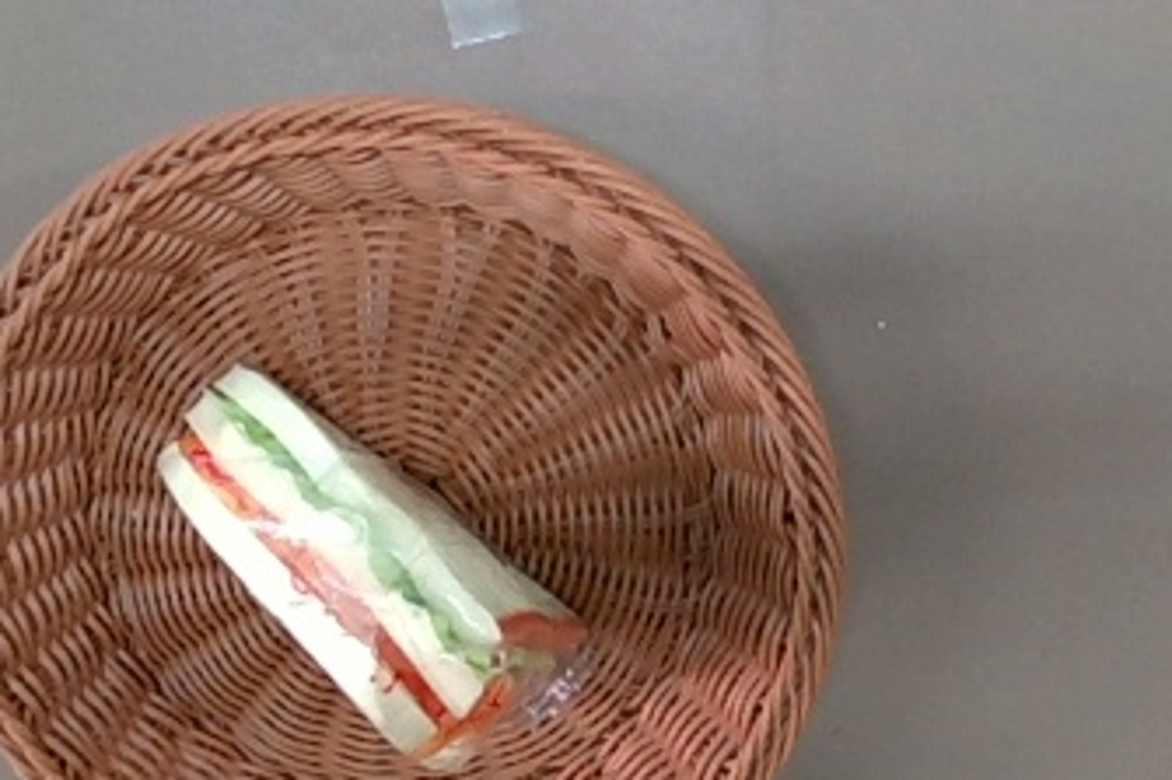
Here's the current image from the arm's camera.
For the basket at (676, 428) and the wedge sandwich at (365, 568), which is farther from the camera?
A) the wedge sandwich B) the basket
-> B
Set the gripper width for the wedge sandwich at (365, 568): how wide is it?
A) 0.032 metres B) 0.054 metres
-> B
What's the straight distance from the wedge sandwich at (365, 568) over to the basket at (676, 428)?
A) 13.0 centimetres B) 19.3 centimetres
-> A
